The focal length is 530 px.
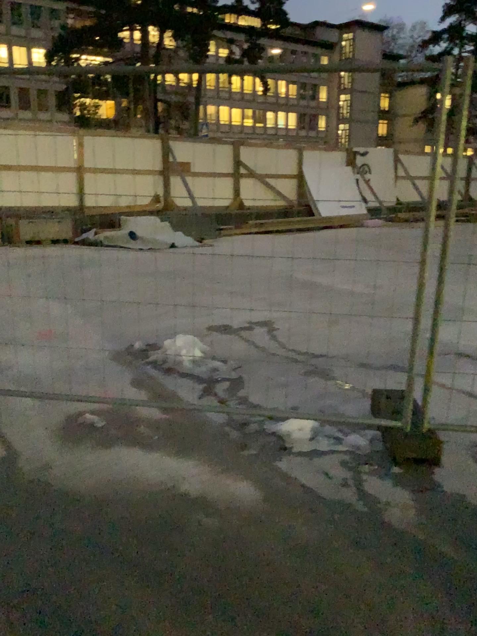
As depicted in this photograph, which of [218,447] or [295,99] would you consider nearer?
[295,99]

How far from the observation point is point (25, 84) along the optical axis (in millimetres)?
2701

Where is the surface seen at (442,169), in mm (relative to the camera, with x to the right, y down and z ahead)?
(982, -681, 2521)

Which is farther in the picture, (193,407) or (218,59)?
(193,407)

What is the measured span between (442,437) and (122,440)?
1800 millimetres

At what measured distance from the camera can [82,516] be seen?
230cm

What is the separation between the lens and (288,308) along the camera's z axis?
277cm

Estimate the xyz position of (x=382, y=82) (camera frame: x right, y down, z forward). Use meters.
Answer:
(0.68, -1.07, 2.46)

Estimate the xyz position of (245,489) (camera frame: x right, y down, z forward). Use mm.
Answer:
(41, 858, 2527)

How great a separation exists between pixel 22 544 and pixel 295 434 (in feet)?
4.94

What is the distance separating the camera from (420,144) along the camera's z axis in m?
2.51

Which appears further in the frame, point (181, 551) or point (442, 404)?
point (442, 404)

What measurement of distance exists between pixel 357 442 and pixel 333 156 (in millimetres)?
1571

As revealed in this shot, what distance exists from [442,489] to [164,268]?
179cm

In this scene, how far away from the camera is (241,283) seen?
9.16ft

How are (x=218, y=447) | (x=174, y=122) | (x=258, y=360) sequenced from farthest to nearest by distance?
(x=258, y=360), (x=218, y=447), (x=174, y=122)

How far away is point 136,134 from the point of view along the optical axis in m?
2.69

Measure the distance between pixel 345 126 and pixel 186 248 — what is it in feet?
3.28

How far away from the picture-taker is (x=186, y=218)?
9.10 feet

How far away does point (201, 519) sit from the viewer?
7.57 feet

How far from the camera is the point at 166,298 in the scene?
9.53 ft

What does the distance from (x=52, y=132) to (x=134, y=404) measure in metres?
1.70

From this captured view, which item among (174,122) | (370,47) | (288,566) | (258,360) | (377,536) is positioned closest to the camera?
(288,566)
